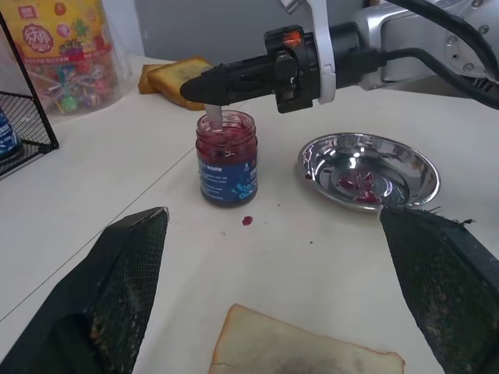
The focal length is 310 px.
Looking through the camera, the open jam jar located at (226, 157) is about 268 millimetres away.
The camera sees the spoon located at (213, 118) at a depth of 267 millimetres.
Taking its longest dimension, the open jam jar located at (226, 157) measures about 90 millimetres.
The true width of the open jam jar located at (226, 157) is 54 millimetres.
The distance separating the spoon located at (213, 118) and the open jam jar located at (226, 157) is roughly 36 millimetres.
